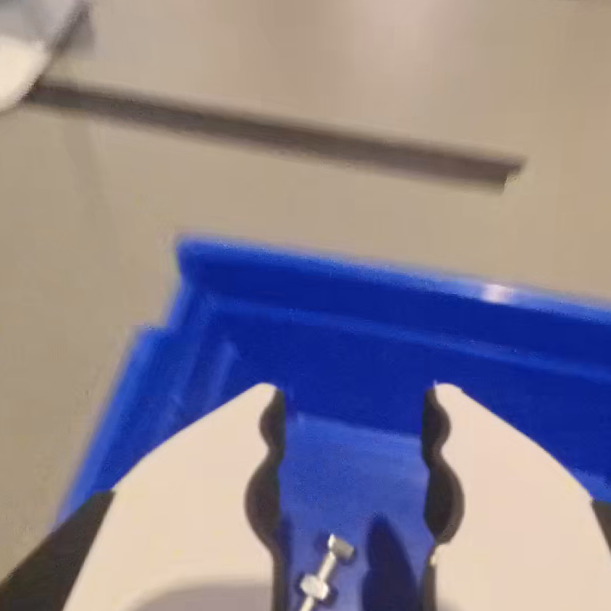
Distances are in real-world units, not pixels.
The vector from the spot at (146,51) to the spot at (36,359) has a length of 0.23 m.
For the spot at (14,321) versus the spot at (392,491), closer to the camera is the spot at (392,491).
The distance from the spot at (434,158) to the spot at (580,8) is 0.17 m.
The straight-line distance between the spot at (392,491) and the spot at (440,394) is 0.15 m.
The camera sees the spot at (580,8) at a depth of 0.43 m.
